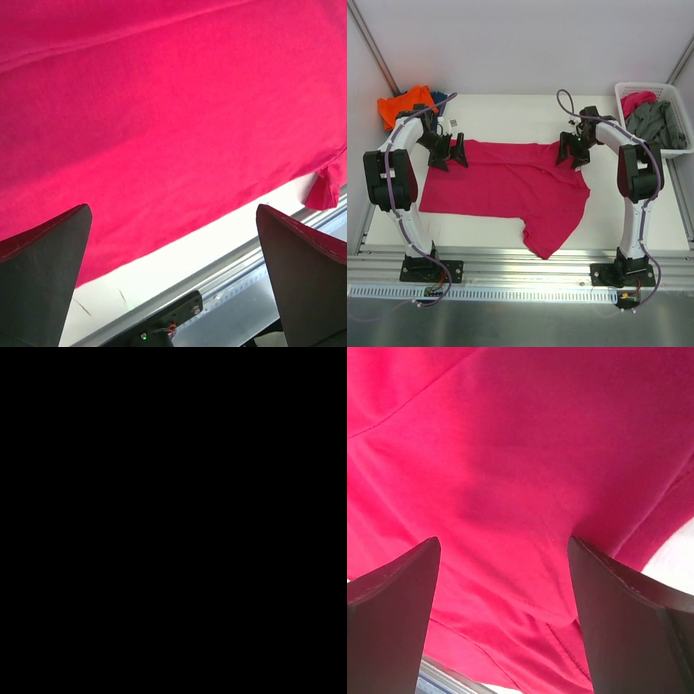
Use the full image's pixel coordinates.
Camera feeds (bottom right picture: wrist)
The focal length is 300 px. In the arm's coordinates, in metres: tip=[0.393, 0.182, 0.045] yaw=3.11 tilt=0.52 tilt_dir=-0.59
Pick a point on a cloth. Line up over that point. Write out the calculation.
Cloth: at (526, 464)
Spot straight below the gripper: (519, 525)
Offset right in the picture ≈ 0.004 m
Offset up in the picture ≈ 0.038 m
Picture right, in the arm's axes = (cos(yaw), sin(yaw)) = (cos(3.11), sin(3.11)) = (-1.000, 0.032)
Picture up, in the arm's axes = (-sin(yaw), cos(yaw)) = (-0.032, -1.000)
Move = offset right × picture right + offset up × picture up = 0.004 × (-1.000, 0.032) + 0.038 × (-0.032, -1.000) = (-0.005, -0.038) m
Target = tip + move = (0.393, 0.182) + (-0.005, -0.038) = (0.388, 0.144) m
Distance to move = √((-0.005)² + (-0.038)²) = 0.038 m
Lined up before moving (within 0.02 m)? 0.038 ≥ 0.02, so no
